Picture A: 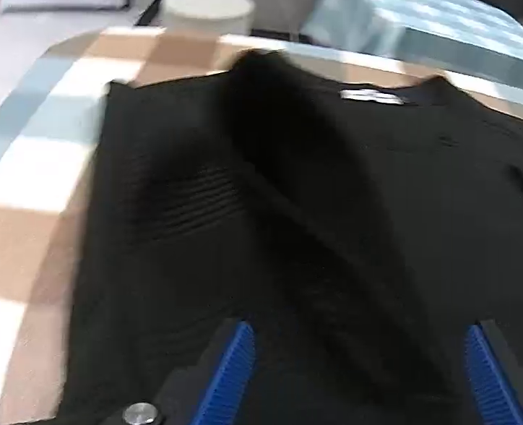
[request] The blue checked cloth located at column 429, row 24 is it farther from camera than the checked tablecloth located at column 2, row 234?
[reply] Yes.
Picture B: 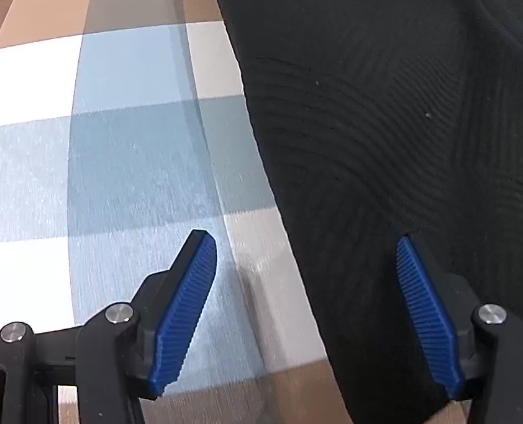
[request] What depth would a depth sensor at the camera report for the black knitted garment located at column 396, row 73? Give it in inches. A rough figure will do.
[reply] 7 inches.
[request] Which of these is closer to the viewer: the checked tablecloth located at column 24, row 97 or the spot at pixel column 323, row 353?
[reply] The spot at pixel column 323, row 353.
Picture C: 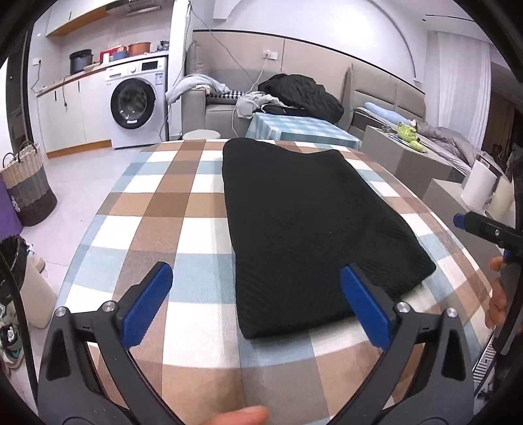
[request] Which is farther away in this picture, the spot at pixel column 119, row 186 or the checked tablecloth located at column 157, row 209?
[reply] The spot at pixel column 119, row 186.
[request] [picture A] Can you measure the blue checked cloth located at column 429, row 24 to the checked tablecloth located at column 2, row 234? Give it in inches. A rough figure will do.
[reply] 44 inches.
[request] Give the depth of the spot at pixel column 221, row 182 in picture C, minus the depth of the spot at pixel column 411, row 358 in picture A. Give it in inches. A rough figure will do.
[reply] 7 inches.
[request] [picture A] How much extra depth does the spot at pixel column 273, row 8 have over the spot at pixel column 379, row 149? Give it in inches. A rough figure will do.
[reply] 49 inches.
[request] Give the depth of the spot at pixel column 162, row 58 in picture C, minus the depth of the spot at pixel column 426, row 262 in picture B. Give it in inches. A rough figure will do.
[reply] 51 inches.
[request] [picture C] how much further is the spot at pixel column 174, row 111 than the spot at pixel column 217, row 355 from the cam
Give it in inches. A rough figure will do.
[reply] 63 inches.
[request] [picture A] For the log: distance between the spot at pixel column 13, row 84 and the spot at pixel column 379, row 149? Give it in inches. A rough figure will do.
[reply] 57 inches.
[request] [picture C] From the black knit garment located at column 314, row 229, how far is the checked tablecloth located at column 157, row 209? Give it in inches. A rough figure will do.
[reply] 10 inches.
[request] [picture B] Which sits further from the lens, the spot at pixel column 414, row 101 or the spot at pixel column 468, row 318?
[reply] The spot at pixel column 414, row 101.
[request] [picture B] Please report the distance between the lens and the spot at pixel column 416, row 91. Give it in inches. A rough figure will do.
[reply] 7 inches.
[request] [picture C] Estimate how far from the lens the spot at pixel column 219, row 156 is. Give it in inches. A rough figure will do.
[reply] 20 inches.
